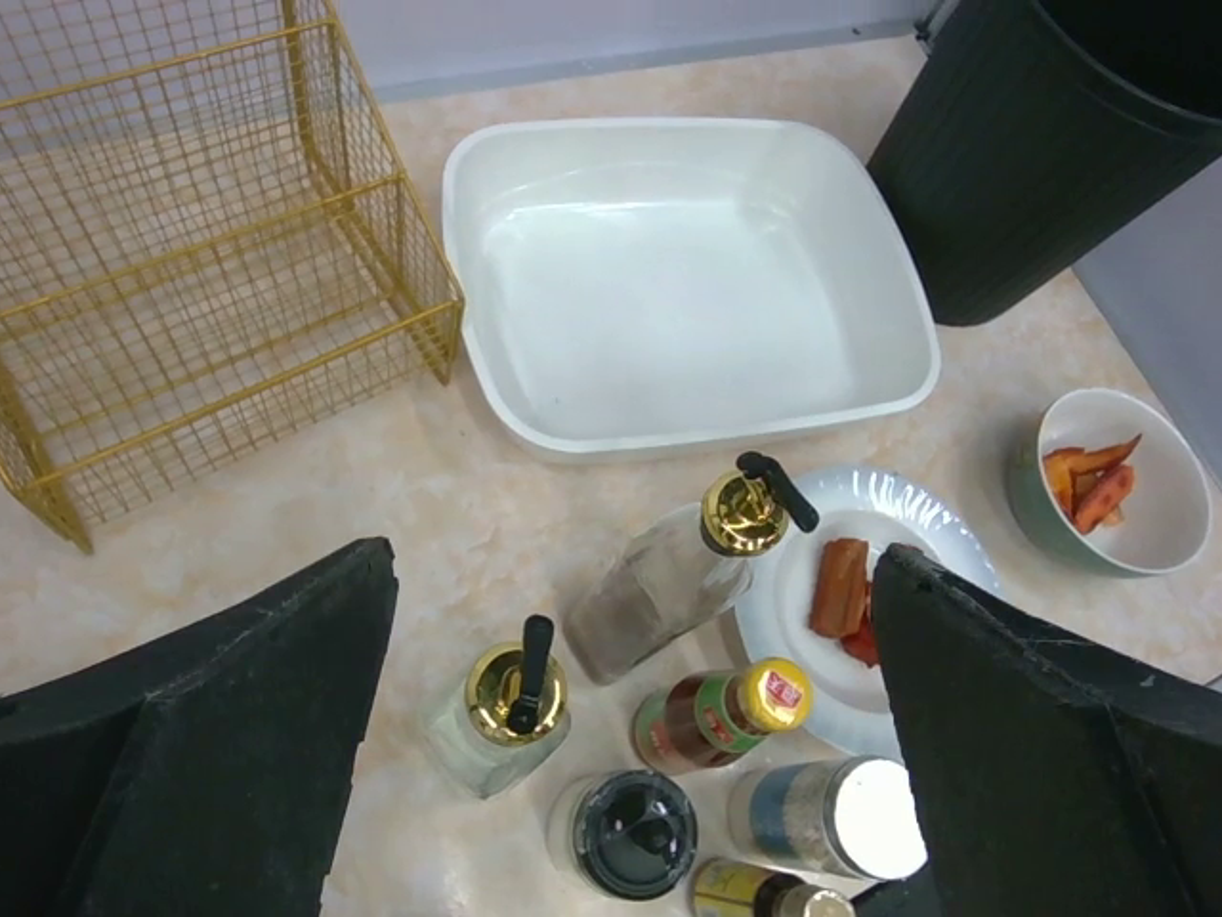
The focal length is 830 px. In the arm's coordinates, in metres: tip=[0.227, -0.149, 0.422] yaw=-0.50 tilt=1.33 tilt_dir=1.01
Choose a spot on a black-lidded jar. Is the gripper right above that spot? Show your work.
Black-lidded jar: pixel (625, 835)
Spot straight below the gripper: (535, 689)
Error right in the image ~ 0.070 m
Error up in the image ~ -0.038 m
Image right, in the arm's axes = (cos(yaw), sin(yaw)) = (cos(-0.50), sin(-0.50)) = (0.878, -0.479)
Image up, in the arm's axes = (-sin(yaw), cos(yaw)) = (0.479, 0.878)
Move = error right * image right + error up * image up = 0.070 * (0.878, -0.479) + (-0.038) * (0.479, 0.878) = (0.043, -0.067) m
Goal = tip + move = (0.227, -0.149) + (0.043, -0.067) = (0.270, -0.216) m
Length of the move = sqrt(0.043**2 + (-0.067)**2) = 0.080 m
Lined up (within 0.02 m)? 0.080 >= 0.02, so no
